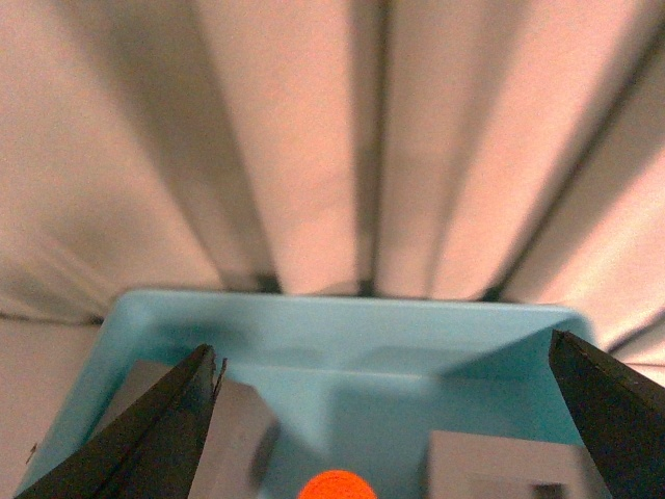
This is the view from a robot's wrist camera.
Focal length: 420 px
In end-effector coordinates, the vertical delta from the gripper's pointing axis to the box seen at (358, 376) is 7.3 in down.
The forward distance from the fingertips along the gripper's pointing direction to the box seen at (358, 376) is 6.6 in.
